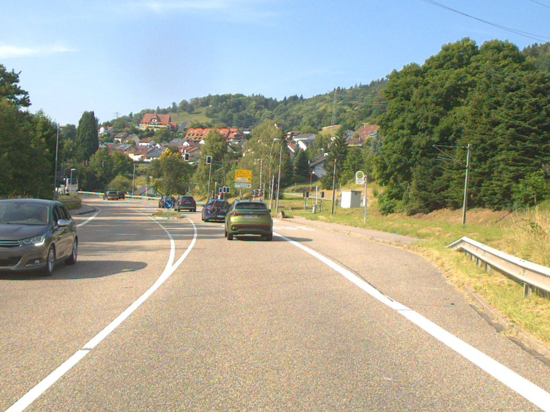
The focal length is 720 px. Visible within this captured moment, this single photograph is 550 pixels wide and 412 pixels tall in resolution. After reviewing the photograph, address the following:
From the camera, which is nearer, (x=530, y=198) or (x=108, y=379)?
(x=108, y=379)

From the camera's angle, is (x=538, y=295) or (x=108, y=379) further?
(x=538, y=295)

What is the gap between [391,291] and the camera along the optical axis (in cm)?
1249

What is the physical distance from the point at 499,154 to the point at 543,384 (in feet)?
215

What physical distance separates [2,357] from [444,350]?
14.7ft

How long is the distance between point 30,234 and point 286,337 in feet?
26.8

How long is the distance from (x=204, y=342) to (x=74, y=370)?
1.67 metres

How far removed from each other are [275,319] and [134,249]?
12970 mm

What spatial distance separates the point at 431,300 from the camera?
11520mm

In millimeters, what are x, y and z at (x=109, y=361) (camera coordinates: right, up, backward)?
(-1589, -1428, -6956)

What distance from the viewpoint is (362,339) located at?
8.14m

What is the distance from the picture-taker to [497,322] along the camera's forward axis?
9247 mm

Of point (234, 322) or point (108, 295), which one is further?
point (108, 295)

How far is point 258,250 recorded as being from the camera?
22.2m

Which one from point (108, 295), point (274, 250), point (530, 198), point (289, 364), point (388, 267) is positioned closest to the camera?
point (289, 364)

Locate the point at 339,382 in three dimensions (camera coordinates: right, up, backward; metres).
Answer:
(0.55, -1.43, -6.12)

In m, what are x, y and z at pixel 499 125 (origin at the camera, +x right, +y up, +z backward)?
(21.60, 7.35, -68.45)

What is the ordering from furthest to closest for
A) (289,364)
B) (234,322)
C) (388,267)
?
(388,267) > (234,322) > (289,364)

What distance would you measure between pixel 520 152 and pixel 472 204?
35.6 ft

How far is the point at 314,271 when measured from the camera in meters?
15.8

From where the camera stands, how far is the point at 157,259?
18.3 m

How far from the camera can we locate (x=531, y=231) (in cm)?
1866

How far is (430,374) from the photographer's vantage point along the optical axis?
6.36 m
